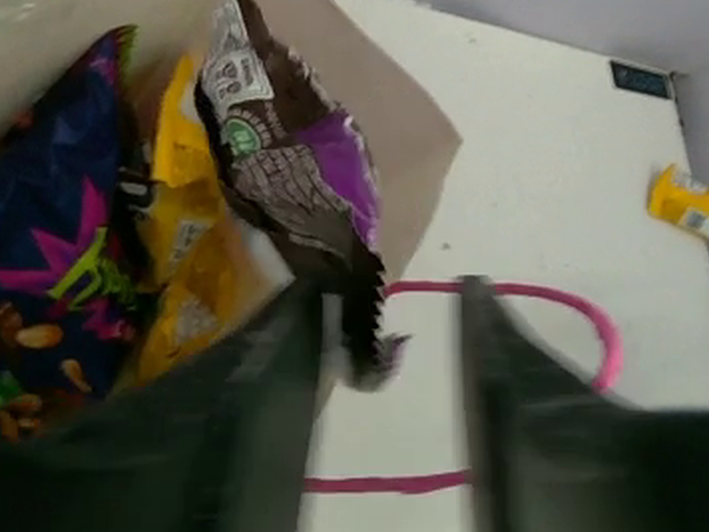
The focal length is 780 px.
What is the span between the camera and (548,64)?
0.764 metres

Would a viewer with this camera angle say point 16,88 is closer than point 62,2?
No

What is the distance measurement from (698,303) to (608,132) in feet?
0.688

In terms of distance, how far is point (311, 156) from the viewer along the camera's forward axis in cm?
13.5

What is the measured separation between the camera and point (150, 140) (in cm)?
37.2

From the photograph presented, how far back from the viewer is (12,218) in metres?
0.330

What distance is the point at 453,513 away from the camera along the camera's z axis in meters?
0.585

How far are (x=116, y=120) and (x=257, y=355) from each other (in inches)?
9.91

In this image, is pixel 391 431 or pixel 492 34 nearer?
pixel 391 431

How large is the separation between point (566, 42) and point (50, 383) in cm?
62.5

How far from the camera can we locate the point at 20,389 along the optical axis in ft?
1.167

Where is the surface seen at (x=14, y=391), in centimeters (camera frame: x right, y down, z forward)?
(-14.5, 5.3, 35.2)

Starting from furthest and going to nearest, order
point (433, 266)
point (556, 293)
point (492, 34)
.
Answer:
1. point (492, 34)
2. point (556, 293)
3. point (433, 266)

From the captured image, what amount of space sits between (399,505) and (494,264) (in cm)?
21.5

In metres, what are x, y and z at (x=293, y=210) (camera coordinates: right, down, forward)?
(-0.010, -0.010, 0.138)

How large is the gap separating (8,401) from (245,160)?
0.250 m

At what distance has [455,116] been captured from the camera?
0.675 metres

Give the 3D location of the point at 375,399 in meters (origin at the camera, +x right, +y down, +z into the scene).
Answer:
(0.016, 0.094, 0.569)

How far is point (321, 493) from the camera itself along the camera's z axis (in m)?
0.531

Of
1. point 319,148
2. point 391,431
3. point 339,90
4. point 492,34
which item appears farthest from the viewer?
point 492,34

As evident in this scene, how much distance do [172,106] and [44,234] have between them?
0.248ft

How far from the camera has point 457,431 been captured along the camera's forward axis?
60.2 centimetres

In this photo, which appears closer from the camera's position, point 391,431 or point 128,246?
point 128,246
